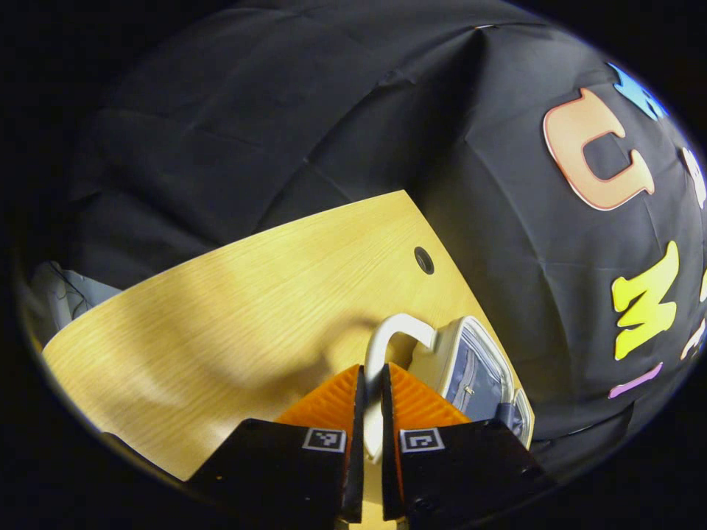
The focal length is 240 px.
[request] If you stretched a string from the spot at pixel <464, 182> straight to the spot at pixel <259, 143>, how long would it be, in cm? No need to be exact.
[reply] approx. 37 centimetres
[request] What is the depth value of the spot at pixel <381, 100>, in cm? No need to be exact.
[reply] approx. 33 centimetres
[request] Q: distance between the spot at pixel <381, 100> and the spot at pixel <199, 238>, in cm? No need to be exact.
[reply] approx. 48 centimetres
[request] Give me the range from the camera to the spot at pixel <188, 327>. (in cm) No need to be exact.
[reply] approx. 10 centimetres
[request] From this vantage point, how far off is the spot at pixel <259, 143>, in cm? No need to be exact.
[reply] approx. 34 centimetres
[request] Of the two, the spot at pixel <373, 230> and the spot at pixel <543, 360>, which one is farther back?
[reply] the spot at pixel <543, 360>
[request] Camera distance of the spot at pixel <199, 238>, in cm? No need to be exact.
[reply] approx. 42 centimetres
[request] From this vantage point, how far off is the spot at pixel <464, 182>, in cm? No need to be exact.
[reply] approx. 36 centimetres
